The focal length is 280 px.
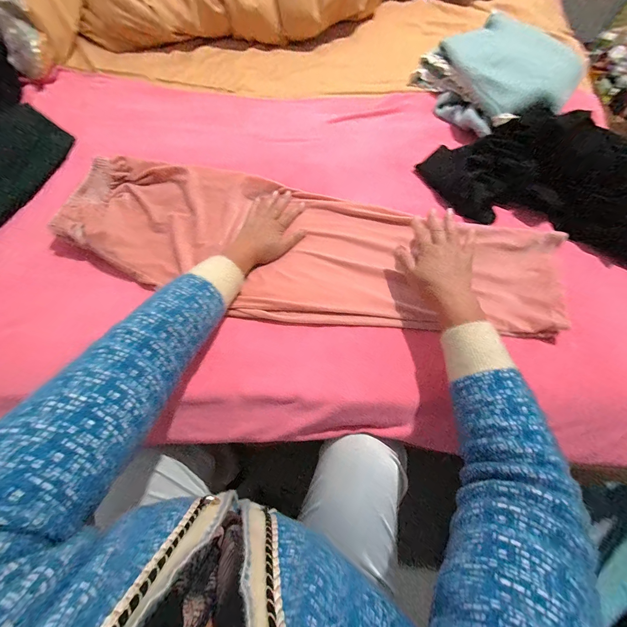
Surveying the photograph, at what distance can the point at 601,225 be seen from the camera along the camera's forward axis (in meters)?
0.481

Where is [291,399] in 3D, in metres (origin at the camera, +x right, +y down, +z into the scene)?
(-0.034, 0.131, 0.429)

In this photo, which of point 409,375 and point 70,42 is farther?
point 70,42

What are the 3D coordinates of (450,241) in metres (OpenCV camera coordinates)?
(0.221, -0.116, 0.451)

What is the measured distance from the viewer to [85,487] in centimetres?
22.1

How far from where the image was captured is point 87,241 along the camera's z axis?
481 mm

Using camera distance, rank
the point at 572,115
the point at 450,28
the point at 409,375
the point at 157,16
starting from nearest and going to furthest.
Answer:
the point at 409,375 < the point at 572,115 < the point at 157,16 < the point at 450,28

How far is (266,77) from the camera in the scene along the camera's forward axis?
27.14 inches

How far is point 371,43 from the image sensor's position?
2.361 feet

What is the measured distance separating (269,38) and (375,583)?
1149 millimetres

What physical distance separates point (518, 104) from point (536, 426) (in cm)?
61.8

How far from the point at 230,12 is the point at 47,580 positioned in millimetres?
1011

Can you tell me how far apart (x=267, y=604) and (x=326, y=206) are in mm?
561

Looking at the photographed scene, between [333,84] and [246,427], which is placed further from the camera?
[333,84]

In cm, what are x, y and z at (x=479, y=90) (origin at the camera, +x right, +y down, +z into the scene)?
(34.5, -46.2, 58.0)

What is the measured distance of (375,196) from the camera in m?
0.580

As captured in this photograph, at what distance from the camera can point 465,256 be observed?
43.2 centimetres

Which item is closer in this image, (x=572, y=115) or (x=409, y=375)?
(x=409, y=375)

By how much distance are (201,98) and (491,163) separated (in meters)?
0.639

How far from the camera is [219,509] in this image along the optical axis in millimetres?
285

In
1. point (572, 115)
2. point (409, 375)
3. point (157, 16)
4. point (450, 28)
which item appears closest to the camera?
point (409, 375)

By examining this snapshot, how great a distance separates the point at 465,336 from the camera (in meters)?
0.354

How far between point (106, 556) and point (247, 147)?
2.206 feet
